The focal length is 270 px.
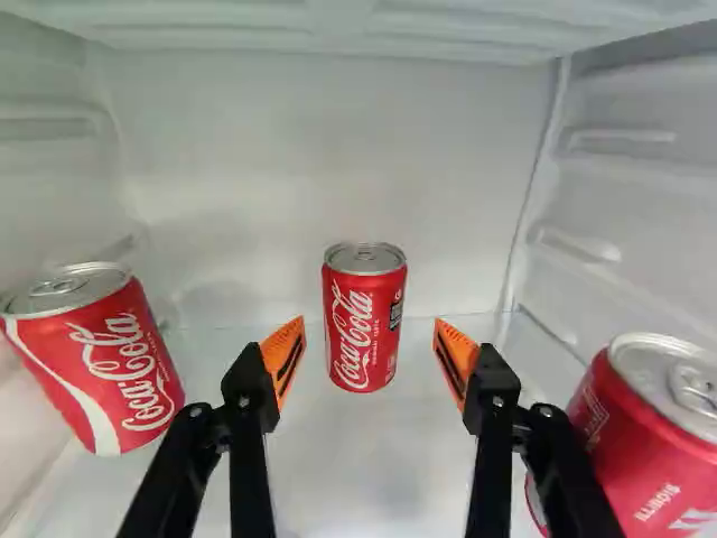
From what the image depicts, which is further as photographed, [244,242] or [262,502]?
[244,242]

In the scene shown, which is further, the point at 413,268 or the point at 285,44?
the point at 413,268

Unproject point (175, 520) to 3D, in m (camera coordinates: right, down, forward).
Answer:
(-0.063, 0.079, 0.085)

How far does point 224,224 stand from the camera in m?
0.244

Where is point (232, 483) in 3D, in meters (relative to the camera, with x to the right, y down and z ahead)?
(-0.046, 0.068, 0.089)

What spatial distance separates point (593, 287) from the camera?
22.6 centimetres

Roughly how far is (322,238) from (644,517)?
10.15 inches

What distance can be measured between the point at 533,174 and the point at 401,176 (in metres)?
0.132

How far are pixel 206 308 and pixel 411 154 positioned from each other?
25.5 cm

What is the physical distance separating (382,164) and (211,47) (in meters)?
0.145

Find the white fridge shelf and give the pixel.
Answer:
(370, 460)

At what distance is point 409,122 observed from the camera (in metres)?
0.225

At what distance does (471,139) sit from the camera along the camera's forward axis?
237 mm

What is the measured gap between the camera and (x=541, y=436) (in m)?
0.106

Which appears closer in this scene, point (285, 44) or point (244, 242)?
point (285, 44)

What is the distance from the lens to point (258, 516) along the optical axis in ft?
0.261

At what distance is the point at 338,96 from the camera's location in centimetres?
21.0

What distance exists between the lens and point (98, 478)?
0.541 ft

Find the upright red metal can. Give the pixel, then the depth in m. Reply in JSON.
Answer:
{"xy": [363, 318], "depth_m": 0.169}
